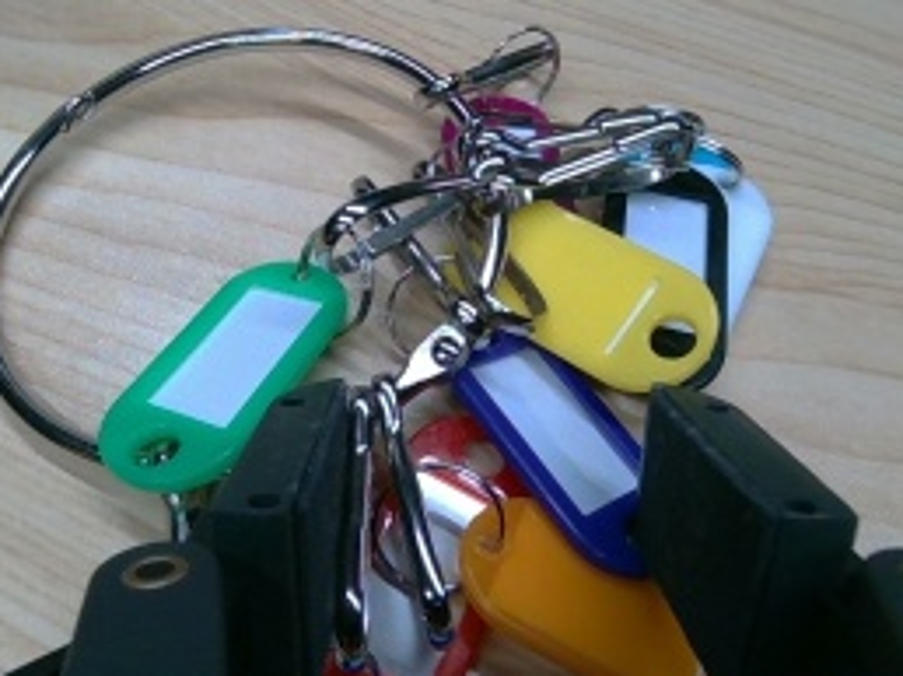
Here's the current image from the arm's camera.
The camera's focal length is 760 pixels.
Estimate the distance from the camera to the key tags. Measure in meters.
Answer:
0.110
